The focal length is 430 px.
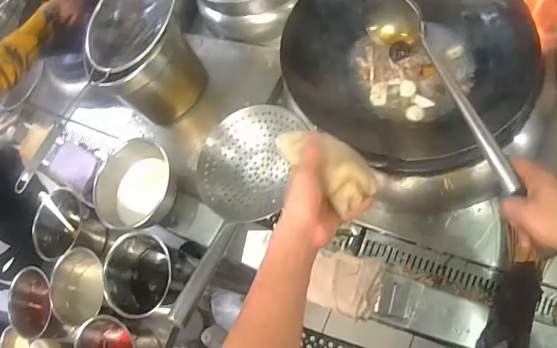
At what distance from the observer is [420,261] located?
0.723m

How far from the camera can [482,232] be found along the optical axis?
686mm

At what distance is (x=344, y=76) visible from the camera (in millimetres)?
753

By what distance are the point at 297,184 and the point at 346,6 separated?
0.419 metres

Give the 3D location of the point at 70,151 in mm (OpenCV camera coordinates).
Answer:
(-496, -53, 926)

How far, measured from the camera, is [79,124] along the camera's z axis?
111.6 centimetres

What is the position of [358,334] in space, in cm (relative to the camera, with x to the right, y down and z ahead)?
(25.7, 53.5, 133.2)

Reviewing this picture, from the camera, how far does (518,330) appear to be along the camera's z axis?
524 mm

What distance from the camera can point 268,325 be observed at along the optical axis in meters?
0.413

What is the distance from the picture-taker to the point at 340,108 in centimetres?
73.6

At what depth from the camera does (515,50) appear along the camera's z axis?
1.966ft

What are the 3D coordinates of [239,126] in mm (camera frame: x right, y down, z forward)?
(-78, -94, 842)

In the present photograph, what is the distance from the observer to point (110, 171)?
84.1cm
